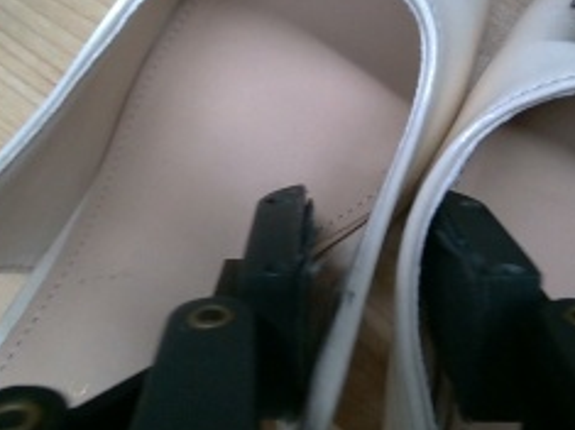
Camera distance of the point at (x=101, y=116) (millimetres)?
Approximately 124 millimeters

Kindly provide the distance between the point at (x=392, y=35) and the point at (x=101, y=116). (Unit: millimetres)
Approximately 68 millimeters

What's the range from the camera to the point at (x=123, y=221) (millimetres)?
Approximately 130 millimeters

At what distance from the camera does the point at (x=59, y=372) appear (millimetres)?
Approximately 130 millimeters

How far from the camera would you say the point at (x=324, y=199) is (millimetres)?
Approximately 112 millimeters

